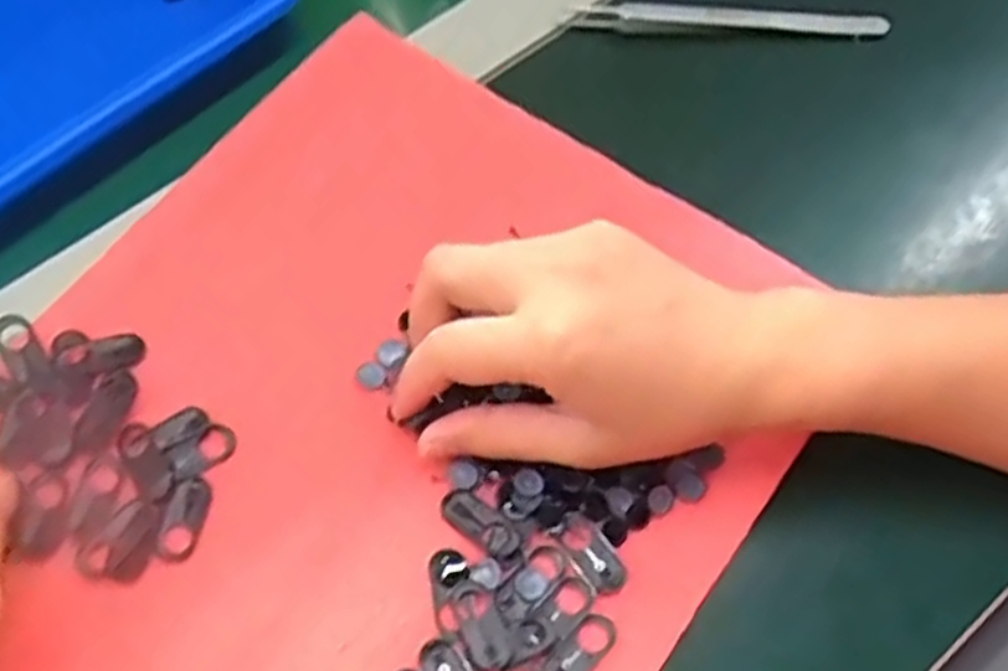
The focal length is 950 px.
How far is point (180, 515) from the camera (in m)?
0.335
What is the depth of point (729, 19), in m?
0.439
